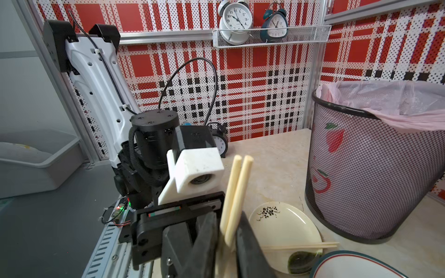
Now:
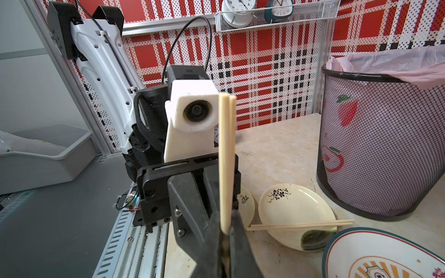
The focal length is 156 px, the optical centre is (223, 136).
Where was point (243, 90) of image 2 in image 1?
[237, 102]
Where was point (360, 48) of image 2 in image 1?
[348, 71]
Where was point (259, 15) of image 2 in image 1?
[255, 34]
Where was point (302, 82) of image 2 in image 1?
[294, 98]
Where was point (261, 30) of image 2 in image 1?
[257, 47]
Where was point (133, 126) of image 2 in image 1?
[122, 144]
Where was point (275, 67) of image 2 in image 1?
[269, 83]
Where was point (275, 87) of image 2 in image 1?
[268, 102]
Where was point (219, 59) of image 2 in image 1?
[215, 72]
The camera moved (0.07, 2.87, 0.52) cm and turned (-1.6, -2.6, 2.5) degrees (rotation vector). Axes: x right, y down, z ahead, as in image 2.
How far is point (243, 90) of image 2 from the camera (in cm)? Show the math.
Same point in image 1: (237, 102)
Lens distortion: small
With the camera's turn undone = (237, 102) rotated by (1.6, 2.6, -2.5) degrees = (243, 96)
Disparity in y = 96 - 90 = 6 px, too small to triangulate
Depth: about 72.2 cm
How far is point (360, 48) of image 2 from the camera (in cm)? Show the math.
Same point in image 1: (348, 71)
Lens distortion: small, but non-square pixels can throw off triangulation
Depth: about 58.1 cm
